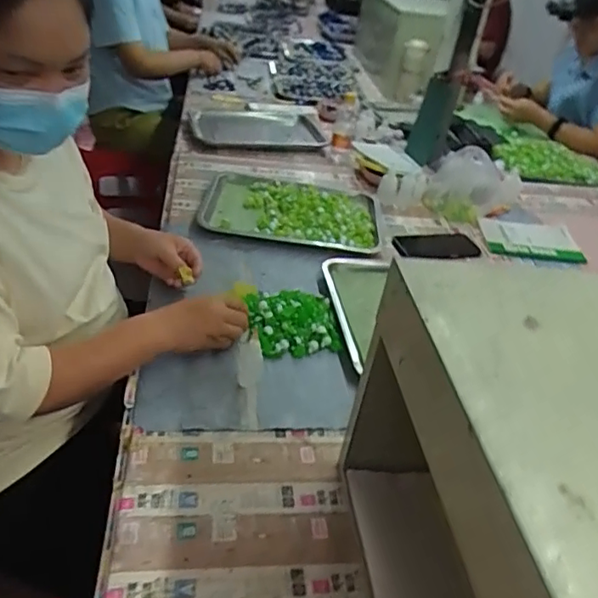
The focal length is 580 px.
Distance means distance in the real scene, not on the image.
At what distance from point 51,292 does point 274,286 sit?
368 mm

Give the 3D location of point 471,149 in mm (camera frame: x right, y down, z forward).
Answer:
(365, -318, 1236)

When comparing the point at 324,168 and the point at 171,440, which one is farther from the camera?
the point at 324,168

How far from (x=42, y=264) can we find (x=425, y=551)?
53.8cm

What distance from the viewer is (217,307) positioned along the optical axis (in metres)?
0.752

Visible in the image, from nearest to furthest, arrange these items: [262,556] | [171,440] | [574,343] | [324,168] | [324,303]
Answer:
[574,343], [262,556], [171,440], [324,303], [324,168]

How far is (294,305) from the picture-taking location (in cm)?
87.0

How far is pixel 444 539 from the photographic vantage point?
0.579m

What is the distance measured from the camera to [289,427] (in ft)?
2.321

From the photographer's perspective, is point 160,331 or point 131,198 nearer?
point 160,331

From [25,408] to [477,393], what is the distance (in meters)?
0.499

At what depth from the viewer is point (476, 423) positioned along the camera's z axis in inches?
14.42

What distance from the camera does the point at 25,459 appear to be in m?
0.764

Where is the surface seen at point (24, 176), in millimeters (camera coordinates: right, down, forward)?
(-332, -148, 705)

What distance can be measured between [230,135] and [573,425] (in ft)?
4.821

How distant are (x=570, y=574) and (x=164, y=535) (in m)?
0.404

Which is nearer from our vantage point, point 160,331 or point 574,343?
point 574,343

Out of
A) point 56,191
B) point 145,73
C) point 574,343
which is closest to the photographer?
point 574,343

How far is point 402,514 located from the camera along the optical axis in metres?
0.608

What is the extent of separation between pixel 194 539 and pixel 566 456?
1.234 ft

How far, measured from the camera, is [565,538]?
30.5 cm

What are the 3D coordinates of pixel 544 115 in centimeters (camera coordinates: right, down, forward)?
(77.9, -58.3, 184.7)

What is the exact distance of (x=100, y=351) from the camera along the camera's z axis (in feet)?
2.346
